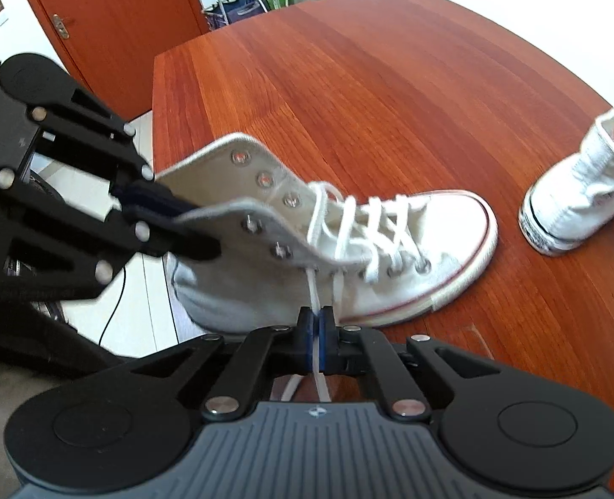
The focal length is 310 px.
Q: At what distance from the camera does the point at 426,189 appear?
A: 28.5 centimetres
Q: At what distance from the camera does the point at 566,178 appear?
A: 18.0 centimetres
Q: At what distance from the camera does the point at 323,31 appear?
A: 49.1 centimetres
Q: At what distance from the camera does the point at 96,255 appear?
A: 9.9 centimetres
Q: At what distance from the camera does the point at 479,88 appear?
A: 34.9 centimetres
